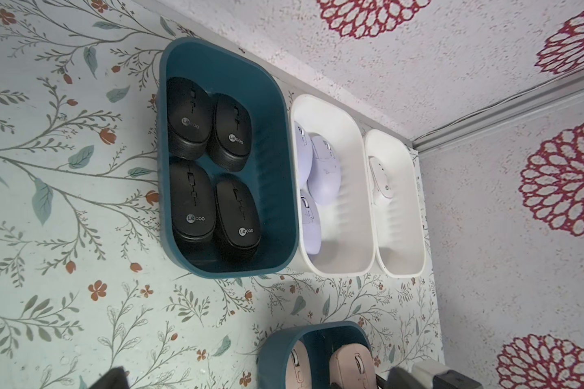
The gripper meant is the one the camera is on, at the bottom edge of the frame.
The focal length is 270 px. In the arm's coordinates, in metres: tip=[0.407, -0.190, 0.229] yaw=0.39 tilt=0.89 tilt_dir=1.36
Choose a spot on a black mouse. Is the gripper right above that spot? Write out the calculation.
Black mouse: at (188, 102)
Going straight down, the gripper lands at: (134, 325)
Error right in the picture ≈ 0.033 m
Error up in the picture ≈ 0.238 m
Picture right, in the arm's axes = (cos(yaw), sin(yaw)) = (cos(0.39), sin(0.39)) = (0.925, 0.380)
Picture up, in the arm's axes = (-sin(yaw), cos(yaw)) = (-0.380, 0.925)
Move = error right * picture right + error up * picture up = 0.033 * (0.925, 0.380) + 0.238 * (-0.380, 0.925) = (-0.060, 0.233) m
Target = tip + move = (0.407, -0.190) + (-0.060, 0.233) = (0.347, 0.043) m
Distance to move = sqrt((-0.060)^2 + 0.233^2) = 0.241 m
Lined up (within 0.02 m)? 0.241 >= 0.02, so no
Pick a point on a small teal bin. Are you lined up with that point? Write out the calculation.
Small teal bin: at (194, 59)
Going straight down, the gripper lands at: (134, 325)
Error right in the picture ≈ 0.030 m
Error up in the picture ≈ 0.276 m
Picture right, in the arm's axes = (cos(yaw), sin(yaw)) = (cos(0.39), sin(0.39)) = (0.925, 0.380)
Picture up, in the arm's axes = (-sin(yaw), cos(yaw)) = (-0.380, 0.925)
Move = error right * picture right + error up * picture up = 0.030 * (0.925, 0.380) + 0.276 * (-0.380, 0.925) = (-0.077, 0.267) m
Target = tip + move = (0.407, -0.190) + (-0.077, 0.267) = (0.330, 0.077) m
Distance to move = sqrt((-0.077)^2 + 0.267^2) = 0.278 m
Lined up (within 0.02 m)? 0.278 >= 0.02, so no
